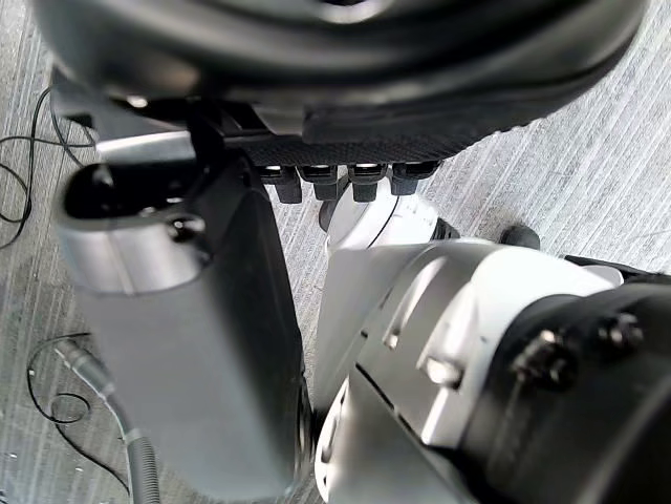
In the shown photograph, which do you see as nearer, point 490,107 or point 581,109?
point 490,107

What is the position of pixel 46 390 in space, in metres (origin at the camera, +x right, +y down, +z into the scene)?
(-0.687, 0.308, 0.734)

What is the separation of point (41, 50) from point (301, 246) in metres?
0.585

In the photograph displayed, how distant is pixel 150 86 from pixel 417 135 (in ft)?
0.150

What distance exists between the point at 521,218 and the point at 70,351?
38.03 inches

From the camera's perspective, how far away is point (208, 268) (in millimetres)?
44

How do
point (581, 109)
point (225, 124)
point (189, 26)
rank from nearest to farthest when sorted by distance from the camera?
point (189, 26) → point (225, 124) → point (581, 109)

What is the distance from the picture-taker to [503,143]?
1.835ft

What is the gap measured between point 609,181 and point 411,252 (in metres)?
0.667

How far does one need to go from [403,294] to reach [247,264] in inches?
1.79

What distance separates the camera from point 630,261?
0.603 metres

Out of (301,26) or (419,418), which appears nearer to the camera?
(301,26)

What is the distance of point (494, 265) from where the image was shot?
0.232ft

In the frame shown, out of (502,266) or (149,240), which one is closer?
(149,240)

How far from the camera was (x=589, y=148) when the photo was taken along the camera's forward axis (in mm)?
556

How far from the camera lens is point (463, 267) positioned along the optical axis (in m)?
0.073

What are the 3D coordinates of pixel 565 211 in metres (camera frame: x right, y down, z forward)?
(0.411, -0.084, 0.585)

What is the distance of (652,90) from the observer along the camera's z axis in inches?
20.76

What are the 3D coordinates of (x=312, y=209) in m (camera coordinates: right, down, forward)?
(-0.054, -0.091, 0.603)

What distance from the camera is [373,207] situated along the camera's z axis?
0.252 metres

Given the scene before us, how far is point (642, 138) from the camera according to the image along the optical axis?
1.796 ft

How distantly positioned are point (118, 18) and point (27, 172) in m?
0.833

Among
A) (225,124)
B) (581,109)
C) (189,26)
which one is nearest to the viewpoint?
(189,26)
